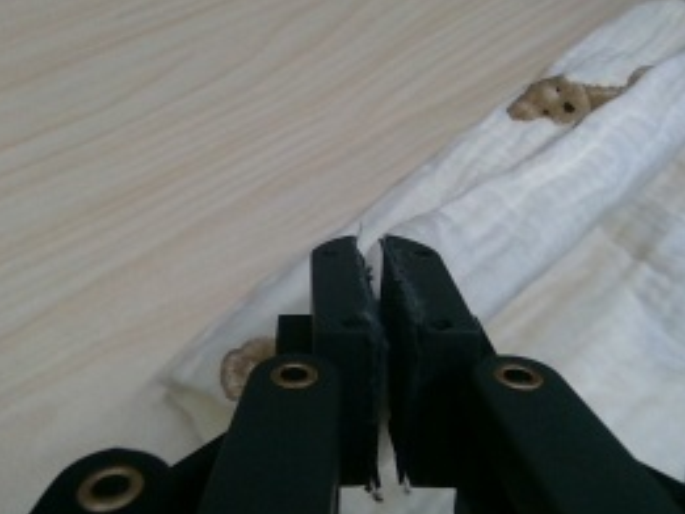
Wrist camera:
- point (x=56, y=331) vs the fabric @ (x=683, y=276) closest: point (x=56, y=331)
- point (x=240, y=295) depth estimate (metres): 0.191
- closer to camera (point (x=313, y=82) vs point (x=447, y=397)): point (x=447, y=397)
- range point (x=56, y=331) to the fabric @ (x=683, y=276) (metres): 0.222
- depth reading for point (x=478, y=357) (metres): 0.078
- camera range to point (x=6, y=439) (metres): 0.156
